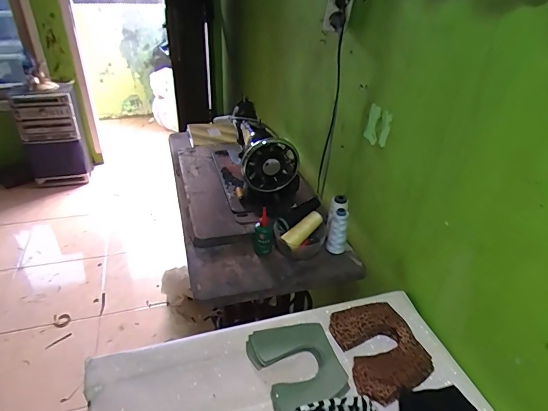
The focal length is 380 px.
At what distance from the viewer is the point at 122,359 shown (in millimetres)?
639

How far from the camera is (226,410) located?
1.899ft

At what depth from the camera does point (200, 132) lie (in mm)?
1390

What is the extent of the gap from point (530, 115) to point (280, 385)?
531 mm

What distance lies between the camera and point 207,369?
0.630 meters

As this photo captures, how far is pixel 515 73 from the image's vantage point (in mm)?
490

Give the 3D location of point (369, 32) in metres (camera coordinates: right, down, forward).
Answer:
(0.210, -0.379, 0.822)

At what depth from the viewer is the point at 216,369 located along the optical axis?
62.9 centimetres

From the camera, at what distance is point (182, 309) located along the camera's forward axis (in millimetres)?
1592

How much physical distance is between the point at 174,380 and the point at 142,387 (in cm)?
5.0

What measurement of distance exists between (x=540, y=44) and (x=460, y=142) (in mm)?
172

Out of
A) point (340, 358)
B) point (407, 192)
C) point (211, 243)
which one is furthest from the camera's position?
point (211, 243)

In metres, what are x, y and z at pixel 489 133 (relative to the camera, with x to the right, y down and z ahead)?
(0.306, -0.102, 0.533)

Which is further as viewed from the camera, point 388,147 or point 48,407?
point 48,407

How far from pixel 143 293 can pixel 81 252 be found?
0.464 metres

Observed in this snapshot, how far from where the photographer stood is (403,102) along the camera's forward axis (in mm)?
722

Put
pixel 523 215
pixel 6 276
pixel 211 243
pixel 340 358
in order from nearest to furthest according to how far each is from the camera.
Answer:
1. pixel 523 215
2. pixel 340 358
3. pixel 211 243
4. pixel 6 276

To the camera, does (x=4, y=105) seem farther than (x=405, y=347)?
Yes

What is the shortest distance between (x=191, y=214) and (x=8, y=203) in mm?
1985

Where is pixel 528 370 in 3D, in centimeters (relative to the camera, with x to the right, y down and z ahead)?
(35.6, 23.0, 52.5)

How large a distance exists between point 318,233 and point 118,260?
131.8cm

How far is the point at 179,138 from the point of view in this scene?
1.375 metres

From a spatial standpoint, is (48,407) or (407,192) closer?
(407,192)
